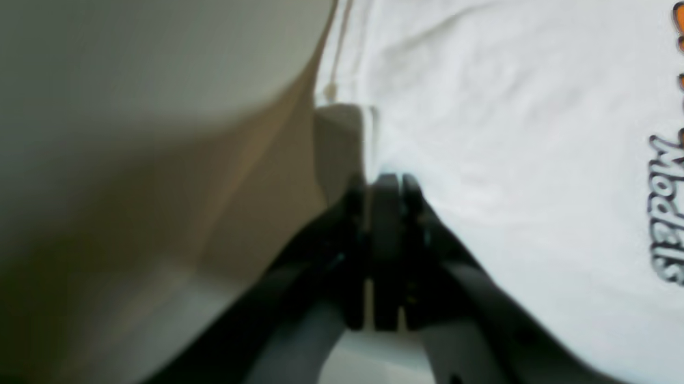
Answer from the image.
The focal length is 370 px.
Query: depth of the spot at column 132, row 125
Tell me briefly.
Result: The depth is 194 mm.
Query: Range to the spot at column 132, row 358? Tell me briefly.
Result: Around 165 mm.
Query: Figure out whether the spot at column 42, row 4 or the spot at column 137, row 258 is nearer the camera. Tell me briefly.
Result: It looks like the spot at column 137, row 258 is nearer.
